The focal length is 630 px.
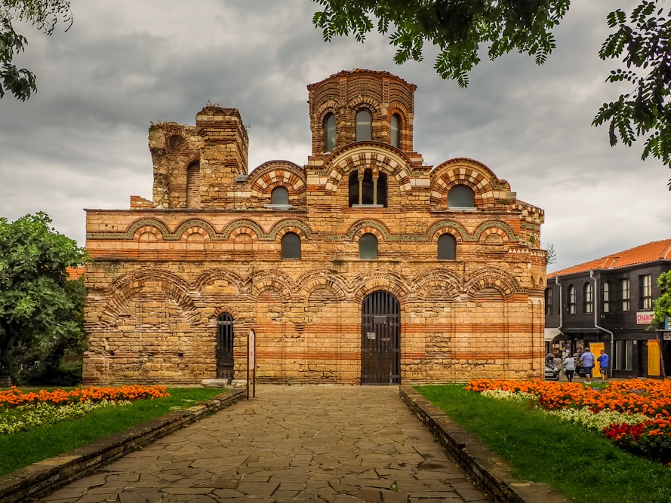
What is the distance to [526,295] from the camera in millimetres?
20238

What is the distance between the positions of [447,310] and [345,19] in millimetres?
15097

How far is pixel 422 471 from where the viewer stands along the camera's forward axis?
7713 mm

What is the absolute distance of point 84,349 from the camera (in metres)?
19.8

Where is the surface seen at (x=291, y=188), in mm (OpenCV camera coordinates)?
(-1506, -2157, 21608)

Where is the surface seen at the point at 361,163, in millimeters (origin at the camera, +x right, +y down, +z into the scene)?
(882, -2946, 20894)

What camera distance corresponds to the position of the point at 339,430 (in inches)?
431

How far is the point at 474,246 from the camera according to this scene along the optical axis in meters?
20.4

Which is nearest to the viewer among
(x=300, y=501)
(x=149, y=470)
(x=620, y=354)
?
(x=300, y=501)

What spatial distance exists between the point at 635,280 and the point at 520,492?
27.7 metres

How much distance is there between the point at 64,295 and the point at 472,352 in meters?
12.8

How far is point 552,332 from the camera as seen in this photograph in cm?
3601

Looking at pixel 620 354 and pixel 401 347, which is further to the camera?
pixel 620 354

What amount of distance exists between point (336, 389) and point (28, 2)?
548 inches

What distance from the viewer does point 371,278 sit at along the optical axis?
20.1 meters

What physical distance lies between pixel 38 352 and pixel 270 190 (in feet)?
29.6

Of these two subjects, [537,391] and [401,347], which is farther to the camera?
[401,347]

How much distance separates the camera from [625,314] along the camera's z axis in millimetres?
30893

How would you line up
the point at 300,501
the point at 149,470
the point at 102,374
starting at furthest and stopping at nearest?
1. the point at 102,374
2. the point at 149,470
3. the point at 300,501

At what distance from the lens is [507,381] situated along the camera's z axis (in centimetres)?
1729

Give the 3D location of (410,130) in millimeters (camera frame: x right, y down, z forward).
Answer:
(3011, -4847, 24951)

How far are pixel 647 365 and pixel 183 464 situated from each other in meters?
26.9

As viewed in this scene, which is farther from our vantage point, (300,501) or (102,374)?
(102,374)
